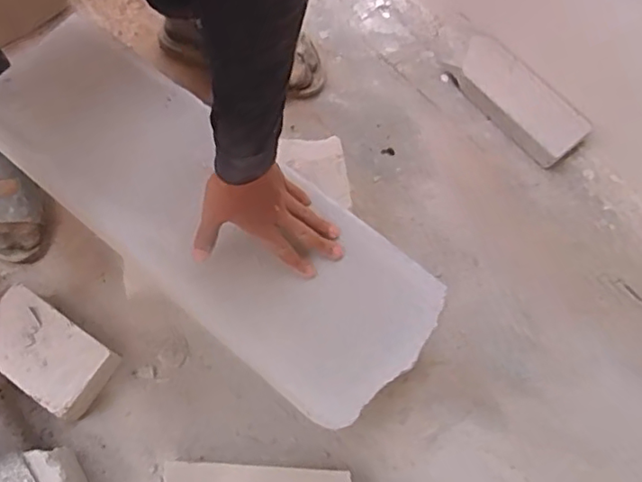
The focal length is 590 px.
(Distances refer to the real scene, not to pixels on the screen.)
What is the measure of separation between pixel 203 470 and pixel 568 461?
0.456m

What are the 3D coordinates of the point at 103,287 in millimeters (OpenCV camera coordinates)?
(-306, 65, 787)

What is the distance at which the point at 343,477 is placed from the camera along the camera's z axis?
0.669 metres

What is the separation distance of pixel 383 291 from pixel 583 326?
364 mm

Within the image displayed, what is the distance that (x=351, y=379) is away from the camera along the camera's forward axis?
603 millimetres

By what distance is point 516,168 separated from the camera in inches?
36.45

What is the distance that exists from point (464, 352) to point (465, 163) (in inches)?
10.99

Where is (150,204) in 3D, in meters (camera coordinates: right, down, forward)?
(-0.211, -0.044, 0.700)

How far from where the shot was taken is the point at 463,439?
2.543 ft

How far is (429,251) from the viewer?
0.866m

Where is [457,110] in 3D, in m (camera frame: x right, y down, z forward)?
(0.197, -0.195, 0.935)

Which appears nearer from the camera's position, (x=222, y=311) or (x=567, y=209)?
(x=222, y=311)

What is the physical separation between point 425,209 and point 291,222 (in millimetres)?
326

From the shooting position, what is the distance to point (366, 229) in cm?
66.5

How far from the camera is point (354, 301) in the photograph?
628 millimetres

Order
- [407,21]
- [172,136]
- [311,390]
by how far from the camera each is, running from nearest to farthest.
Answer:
[311,390], [172,136], [407,21]

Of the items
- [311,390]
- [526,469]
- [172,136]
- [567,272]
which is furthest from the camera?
[567,272]

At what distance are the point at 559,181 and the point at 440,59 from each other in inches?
10.21

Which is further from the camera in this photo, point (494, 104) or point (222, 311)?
point (494, 104)

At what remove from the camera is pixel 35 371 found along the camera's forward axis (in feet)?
2.152

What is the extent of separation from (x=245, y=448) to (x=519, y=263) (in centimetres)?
45.3

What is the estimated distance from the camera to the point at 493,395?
800 millimetres

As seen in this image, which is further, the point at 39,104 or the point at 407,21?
the point at 407,21
